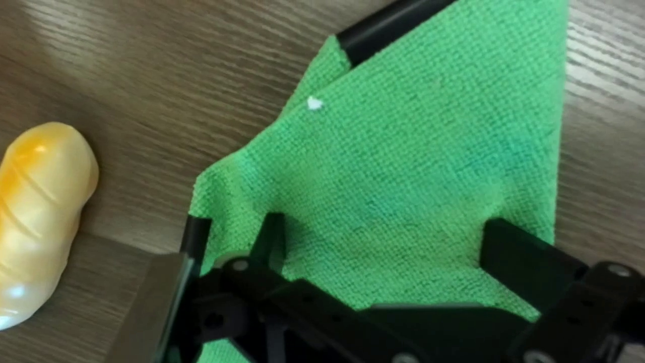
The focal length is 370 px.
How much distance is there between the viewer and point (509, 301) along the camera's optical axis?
0.151 m

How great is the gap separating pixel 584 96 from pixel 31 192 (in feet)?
0.728

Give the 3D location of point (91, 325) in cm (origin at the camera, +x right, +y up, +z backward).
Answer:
(-11.8, -7.2, -18.8)

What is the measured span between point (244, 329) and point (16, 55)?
0.159 meters

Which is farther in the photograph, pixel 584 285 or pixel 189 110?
pixel 189 110

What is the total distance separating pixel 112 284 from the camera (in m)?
0.182

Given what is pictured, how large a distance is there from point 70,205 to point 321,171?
4.31 inches

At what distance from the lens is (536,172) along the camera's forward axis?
0.463 ft

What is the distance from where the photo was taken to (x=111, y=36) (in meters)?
0.158

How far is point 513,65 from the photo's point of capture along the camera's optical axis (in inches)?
5.21

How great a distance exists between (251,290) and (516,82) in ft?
0.379

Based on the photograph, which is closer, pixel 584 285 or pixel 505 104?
pixel 584 285

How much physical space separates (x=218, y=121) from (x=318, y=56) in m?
0.053

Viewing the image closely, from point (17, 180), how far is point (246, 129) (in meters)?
0.092

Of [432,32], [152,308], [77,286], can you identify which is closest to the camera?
[152,308]

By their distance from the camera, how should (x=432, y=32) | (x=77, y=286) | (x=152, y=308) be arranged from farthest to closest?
1. (x=77, y=286)
2. (x=432, y=32)
3. (x=152, y=308)

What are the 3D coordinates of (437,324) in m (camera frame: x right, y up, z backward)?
(0.028, -0.034, -0.090)

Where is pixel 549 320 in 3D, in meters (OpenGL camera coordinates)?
(0.050, -0.030, -0.082)

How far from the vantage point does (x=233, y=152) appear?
0.539ft

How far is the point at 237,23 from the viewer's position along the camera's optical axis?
0.153 metres

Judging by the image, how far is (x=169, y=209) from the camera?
0.172m

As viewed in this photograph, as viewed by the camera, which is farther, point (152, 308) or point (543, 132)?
point (543, 132)

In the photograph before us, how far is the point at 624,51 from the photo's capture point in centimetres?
14.1
